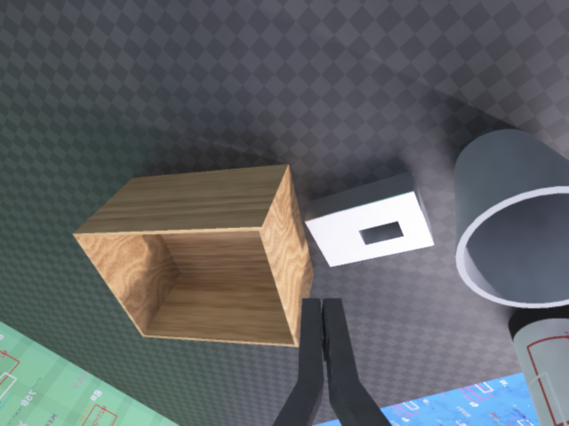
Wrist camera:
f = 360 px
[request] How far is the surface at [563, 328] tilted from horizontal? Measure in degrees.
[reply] 90
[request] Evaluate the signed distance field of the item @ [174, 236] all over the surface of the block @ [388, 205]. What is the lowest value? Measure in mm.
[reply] 9
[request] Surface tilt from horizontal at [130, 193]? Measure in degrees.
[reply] 90
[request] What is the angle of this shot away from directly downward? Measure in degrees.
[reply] 39
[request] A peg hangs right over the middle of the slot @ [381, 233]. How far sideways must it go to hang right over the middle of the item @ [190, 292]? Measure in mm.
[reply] 120
